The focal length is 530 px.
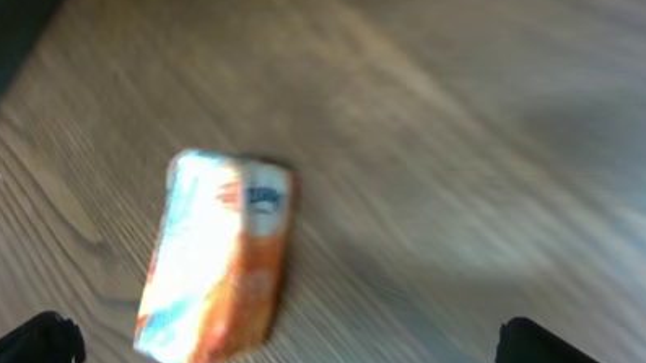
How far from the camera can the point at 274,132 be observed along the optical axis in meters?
0.228

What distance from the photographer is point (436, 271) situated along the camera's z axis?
0.197 metres

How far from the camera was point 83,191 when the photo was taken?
0.889 ft

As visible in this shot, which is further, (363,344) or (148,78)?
(148,78)

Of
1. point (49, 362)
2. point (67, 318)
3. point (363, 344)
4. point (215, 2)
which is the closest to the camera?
point (49, 362)

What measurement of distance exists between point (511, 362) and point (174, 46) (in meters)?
0.216

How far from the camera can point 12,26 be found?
27.4cm

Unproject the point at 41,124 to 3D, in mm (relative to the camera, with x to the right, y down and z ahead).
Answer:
(-159, -32, 289)

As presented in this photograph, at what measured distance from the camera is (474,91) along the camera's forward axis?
0.642ft

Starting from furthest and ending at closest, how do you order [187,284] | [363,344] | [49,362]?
[363,344], [187,284], [49,362]

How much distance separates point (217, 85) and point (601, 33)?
0.157 meters

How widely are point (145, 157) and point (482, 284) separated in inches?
6.47

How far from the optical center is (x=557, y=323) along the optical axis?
180 mm

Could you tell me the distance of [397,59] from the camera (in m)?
0.208

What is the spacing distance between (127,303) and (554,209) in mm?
193

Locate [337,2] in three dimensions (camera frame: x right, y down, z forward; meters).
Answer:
(0.006, -0.076, 0.221)

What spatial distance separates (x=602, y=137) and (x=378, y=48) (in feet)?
0.287

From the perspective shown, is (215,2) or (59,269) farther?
(59,269)

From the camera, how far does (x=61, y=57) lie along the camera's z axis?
286 millimetres

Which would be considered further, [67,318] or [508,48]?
[67,318]

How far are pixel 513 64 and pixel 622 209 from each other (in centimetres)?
6.0

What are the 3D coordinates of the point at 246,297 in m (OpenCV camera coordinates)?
(-0.027, 0.041, 0.189)

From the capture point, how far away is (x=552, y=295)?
0.594 ft
